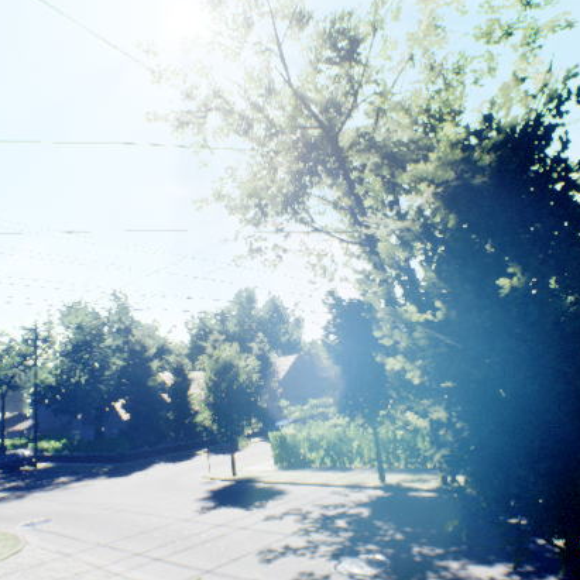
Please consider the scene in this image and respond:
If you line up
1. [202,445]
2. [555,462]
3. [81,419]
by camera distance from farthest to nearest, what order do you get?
[81,419], [202,445], [555,462]

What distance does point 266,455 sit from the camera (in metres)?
29.1

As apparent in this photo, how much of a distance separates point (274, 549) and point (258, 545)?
1.99ft

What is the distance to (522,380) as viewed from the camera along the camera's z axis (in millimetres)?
3884

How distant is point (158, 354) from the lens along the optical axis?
142ft

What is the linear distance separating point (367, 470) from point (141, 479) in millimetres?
12774

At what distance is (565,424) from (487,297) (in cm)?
143

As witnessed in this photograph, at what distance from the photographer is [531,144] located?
458 centimetres

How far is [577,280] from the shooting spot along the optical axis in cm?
343

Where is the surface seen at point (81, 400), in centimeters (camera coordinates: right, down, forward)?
(-1735, 920, 3661)

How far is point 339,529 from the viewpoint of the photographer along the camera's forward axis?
11.3 metres

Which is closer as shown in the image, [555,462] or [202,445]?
[555,462]

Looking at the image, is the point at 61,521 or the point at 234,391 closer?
the point at 61,521

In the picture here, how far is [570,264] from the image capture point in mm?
3392

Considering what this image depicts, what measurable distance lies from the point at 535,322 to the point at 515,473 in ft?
4.68

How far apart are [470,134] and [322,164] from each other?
1737 centimetres

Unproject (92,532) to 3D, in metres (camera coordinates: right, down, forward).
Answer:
(-6.14, 7.56, 13.52)

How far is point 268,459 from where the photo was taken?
85.1 ft

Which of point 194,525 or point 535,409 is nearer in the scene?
point 535,409

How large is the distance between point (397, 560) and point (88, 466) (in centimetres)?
3098

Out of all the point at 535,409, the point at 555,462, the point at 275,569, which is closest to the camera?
the point at 535,409

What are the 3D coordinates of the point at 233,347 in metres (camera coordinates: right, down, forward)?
(-2.82, 2.92, 22.24)

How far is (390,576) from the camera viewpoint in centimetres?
810
